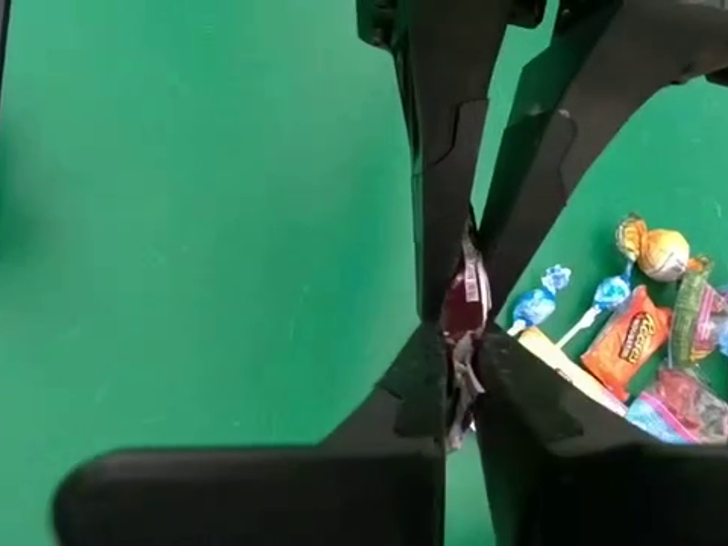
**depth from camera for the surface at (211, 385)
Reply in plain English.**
In camera coordinates, the surface at (211, 385) has a depth of 273 mm.

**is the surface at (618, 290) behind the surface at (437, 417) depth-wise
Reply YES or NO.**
YES

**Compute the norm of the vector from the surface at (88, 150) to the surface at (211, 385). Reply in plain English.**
The real-world distance between the surface at (88, 150) and the surface at (211, 385) is approximately 149 mm.

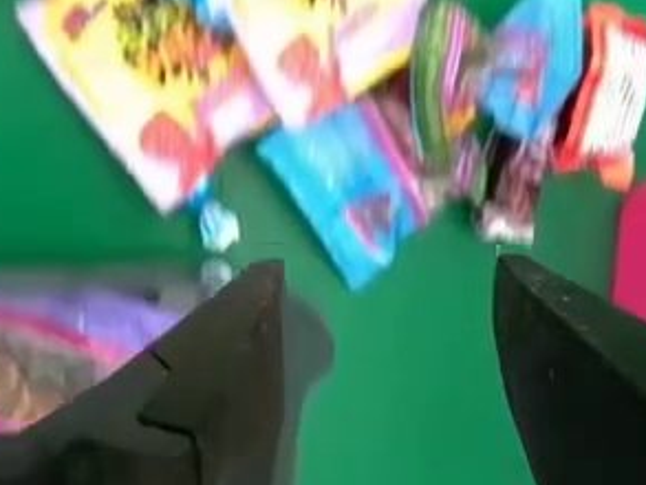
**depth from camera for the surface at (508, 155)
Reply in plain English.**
In camera coordinates, the surface at (508, 155) has a depth of 290 mm.

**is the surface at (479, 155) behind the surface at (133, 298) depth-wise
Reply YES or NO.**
YES

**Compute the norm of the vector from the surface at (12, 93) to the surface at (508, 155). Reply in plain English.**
The real-world distance between the surface at (12, 93) and the surface at (508, 155) is approximately 187 mm.

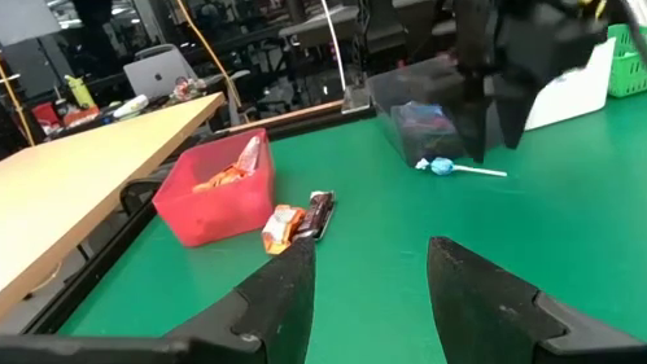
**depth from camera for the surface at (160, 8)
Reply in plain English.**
In camera coordinates, the surface at (160, 8) has a depth of 2623 mm.

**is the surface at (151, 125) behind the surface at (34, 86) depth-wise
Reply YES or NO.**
NO

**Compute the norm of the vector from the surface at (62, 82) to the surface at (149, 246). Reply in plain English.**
The real-world distance between the surface at (62, 82) and the surface at (149, 246) is approximately 2567 mm.

